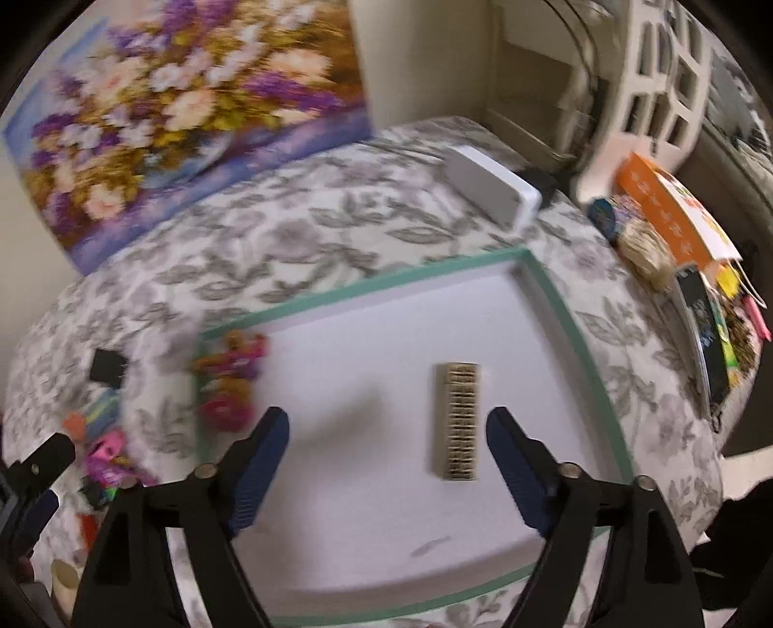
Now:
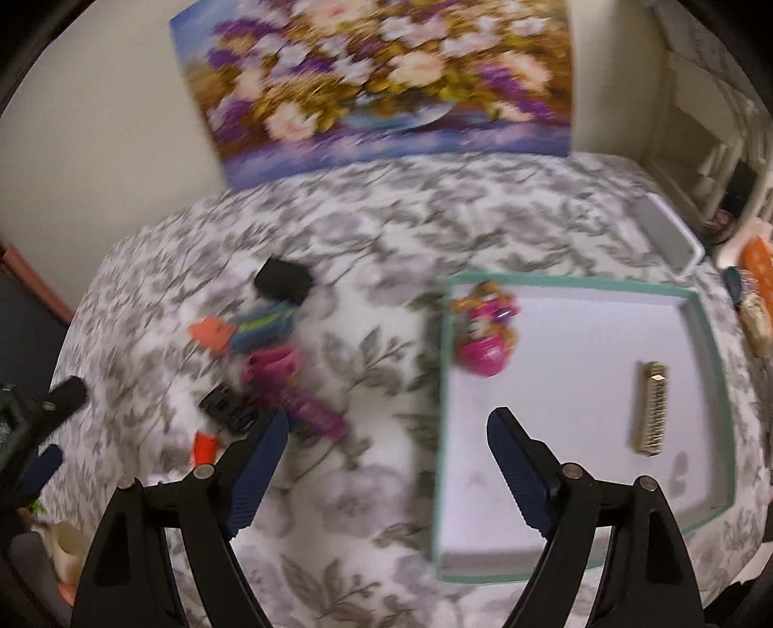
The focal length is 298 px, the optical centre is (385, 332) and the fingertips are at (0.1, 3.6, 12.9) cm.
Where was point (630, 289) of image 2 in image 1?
[420, 276]
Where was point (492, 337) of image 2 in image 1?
[224, 394]
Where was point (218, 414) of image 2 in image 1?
[89, 495]
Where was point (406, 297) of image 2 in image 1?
[184, 360]
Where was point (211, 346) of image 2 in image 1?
[77, 438]
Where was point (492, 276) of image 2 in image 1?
[245, 318]
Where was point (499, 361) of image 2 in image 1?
[239, 415]
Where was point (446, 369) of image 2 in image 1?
[202, 430]
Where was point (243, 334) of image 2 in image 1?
[90, 424]
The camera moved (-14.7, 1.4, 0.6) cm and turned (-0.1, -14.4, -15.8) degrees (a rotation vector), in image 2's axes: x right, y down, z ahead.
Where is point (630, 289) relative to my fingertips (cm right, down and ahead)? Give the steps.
Match in image 1: (420, 276)
Lens distortion: too large to triangulate
Depth ≈ 21.0 cm
Right of the camera ≈ 23.5 cm
Down from the camera ≈ -4.1 cm
From the fingertips = (right, down, depth) - fingertips = (23.5, -4.1, 21.0) - (0.1, 3.6, 12.9) = (23.4, -7.7, 8.1) cm
Between the fingers? no
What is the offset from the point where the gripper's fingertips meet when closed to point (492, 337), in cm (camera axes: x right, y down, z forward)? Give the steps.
Match in image 1: (224, 394)
Lens distortion: too large to triangulate
Depth ≈ 19.7 cm
Right of the camera ≈ 7.4 cm
Down from the camera ≈ 0.4 cm
From the fingertips = (right, down, depth) - fingertips = (7.4, 0.4, 19.7) - (0.1, 3.6, 12.9) = (7.3, -3.2, 6.8) cm
Between the fingers? no
